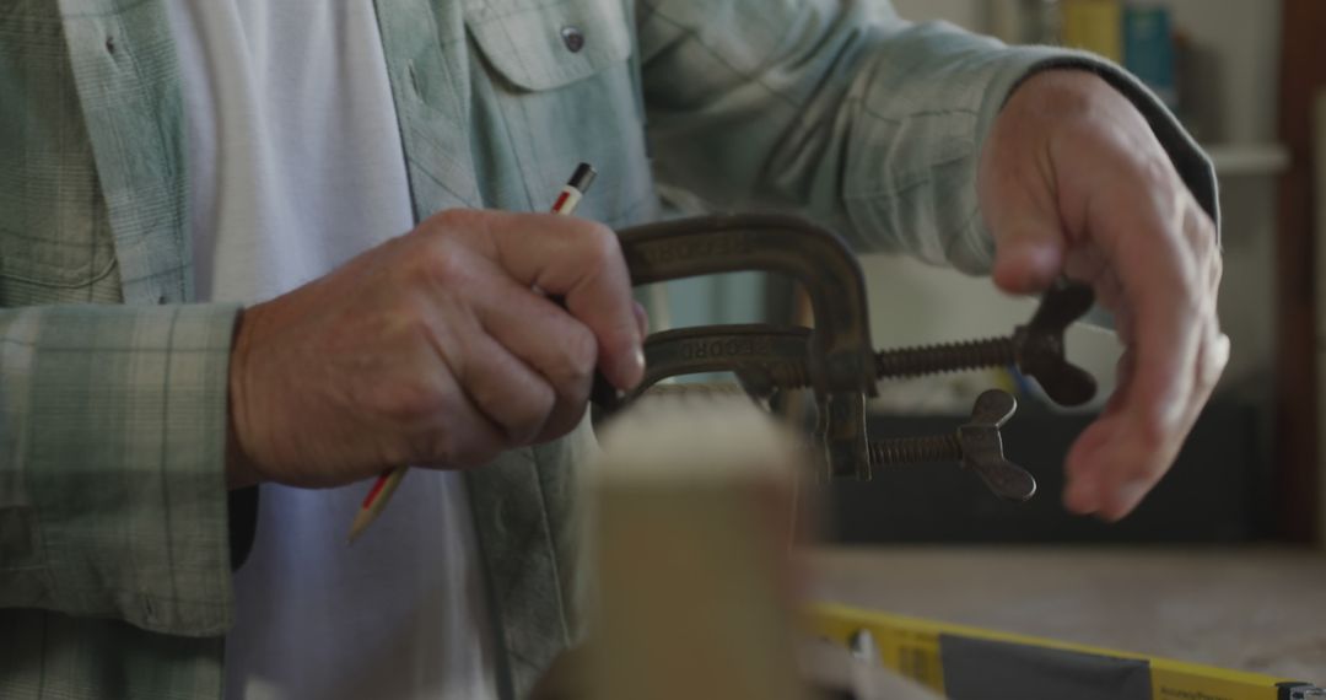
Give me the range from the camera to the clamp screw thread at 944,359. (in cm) 58.7
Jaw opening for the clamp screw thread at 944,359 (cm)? 0.8
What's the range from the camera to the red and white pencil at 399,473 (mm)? 610
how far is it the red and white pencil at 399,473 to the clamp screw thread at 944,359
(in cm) 16.4
